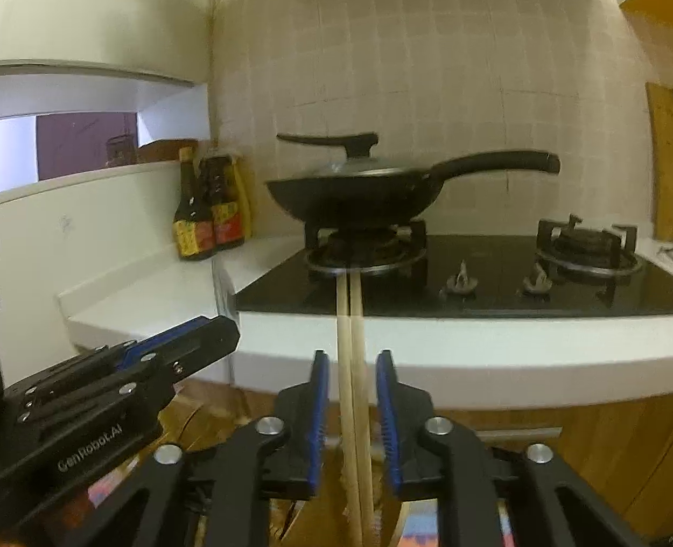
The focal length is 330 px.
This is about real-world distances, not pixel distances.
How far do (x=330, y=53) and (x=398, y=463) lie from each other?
3.079 ft

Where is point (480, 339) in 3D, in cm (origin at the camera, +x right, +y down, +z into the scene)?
(14.2, 6.5, 30.1)

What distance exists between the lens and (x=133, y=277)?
0.642 meters

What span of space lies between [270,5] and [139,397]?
107.9 centimetres

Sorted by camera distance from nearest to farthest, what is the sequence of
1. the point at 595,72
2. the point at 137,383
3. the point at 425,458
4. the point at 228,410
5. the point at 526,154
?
1. the point at 425,458
2. the point at 137,383
3. the point at 526,154
4. the point at 228,410
5. the point at 595,72

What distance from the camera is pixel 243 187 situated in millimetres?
918

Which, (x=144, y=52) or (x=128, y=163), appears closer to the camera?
(x=144, y=52)

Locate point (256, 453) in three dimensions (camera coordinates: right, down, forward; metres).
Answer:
(-0.019, 0.041, 0.067)

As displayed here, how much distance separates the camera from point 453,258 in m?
0.549

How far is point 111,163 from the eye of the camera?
2.322 ft

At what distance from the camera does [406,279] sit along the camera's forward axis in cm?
47.8

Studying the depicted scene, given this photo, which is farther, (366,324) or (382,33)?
(382,33)

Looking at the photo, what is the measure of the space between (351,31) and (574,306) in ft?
2.741

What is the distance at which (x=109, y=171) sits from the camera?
22.33 inches

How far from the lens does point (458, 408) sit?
28.4 cm

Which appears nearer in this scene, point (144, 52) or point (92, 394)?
point (92, 394)

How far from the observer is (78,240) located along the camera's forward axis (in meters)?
0.507

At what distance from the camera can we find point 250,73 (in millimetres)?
828

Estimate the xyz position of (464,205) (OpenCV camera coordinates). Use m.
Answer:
(0.325, -0.174, 0.787)

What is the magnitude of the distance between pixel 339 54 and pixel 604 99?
2.399 ft

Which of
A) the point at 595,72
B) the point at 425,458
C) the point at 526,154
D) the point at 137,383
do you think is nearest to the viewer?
the point at 425,458

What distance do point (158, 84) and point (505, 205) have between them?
1.011 m

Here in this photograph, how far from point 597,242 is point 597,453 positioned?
0.351 m
